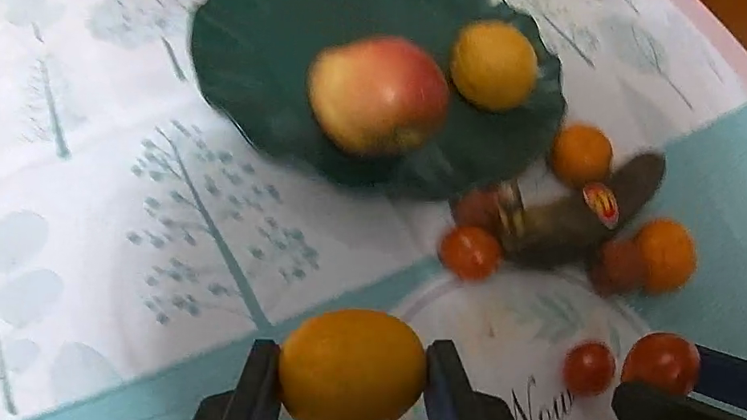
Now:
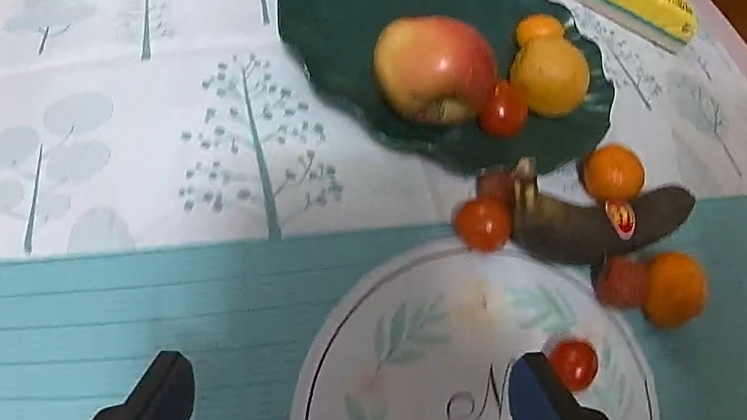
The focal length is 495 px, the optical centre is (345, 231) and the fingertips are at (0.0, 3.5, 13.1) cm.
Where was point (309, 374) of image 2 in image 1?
out of view
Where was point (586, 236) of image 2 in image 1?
[576, 235]
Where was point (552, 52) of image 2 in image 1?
[492, 42]
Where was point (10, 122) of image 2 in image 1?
out of view
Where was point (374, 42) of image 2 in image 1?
[306, 79]
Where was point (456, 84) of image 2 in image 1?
[410, 111]
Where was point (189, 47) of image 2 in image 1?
[107, 130]
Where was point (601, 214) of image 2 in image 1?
[582, 205]
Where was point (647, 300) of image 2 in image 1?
[644, 277]
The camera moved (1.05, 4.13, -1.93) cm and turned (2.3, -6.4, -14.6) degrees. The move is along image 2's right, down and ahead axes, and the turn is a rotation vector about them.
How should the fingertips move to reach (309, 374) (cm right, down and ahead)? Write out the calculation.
In image 1: out of view, so can't triangulate
Depth by eye ≈ 20.9 cm
Right of the camera ≈ -1.6 cm
Down from the camera ≈ 6.2 cm
From the fingertips = (right, down, depth) - fingertips = (-1.6, 6.2, 20.9) - (0.0, 3.5, 13.1) = (-1.6, 2.7, 7.8) cm
Would closing now pinch that exact spot? no
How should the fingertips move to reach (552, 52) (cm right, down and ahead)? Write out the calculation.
In image 1: (492, 42)
Lens distortion: too large to triangulate
Depth by eye ≈ 27.5 cm
Right of the camera ≈ 12.9 cm
Down from the camera ≈ -11.2 cm
From the fingertips = (right, down, depth) - fingertips = (12.9, -11.2, 27.5) - (0.0, 3.5, 13.1) = (12.9, -14.7, 14.4) cm
Would closing now pinch that exact spot? no
